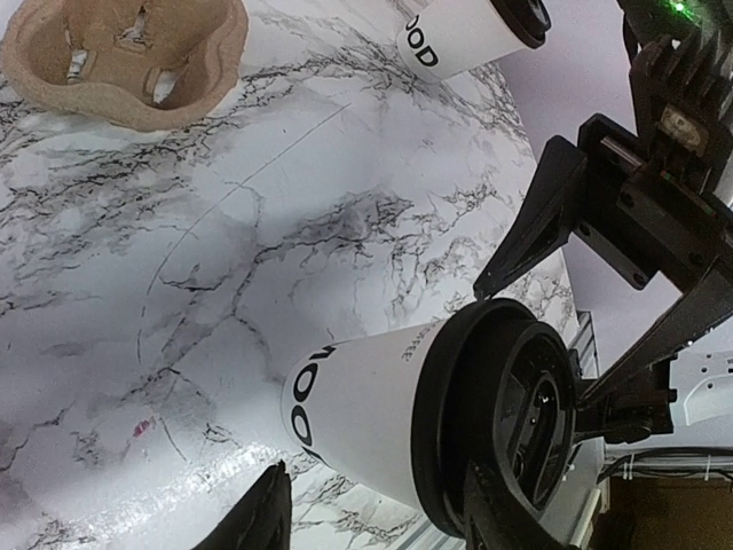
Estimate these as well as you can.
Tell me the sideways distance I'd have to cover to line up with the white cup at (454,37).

Right 6.4 centimetres.

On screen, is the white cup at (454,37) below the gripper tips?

No.

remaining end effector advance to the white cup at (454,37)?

26.4 centimetres.

